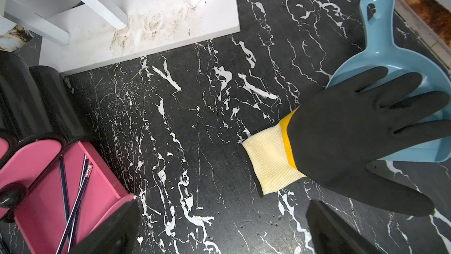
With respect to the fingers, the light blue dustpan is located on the right.
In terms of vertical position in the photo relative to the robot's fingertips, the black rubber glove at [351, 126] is further up.
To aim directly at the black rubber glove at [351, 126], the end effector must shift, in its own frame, down.
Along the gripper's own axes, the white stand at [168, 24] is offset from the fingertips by 10.8cm to the left, 6.7cm up and 30.7cm forward.
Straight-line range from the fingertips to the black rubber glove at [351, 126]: 20.2cm.
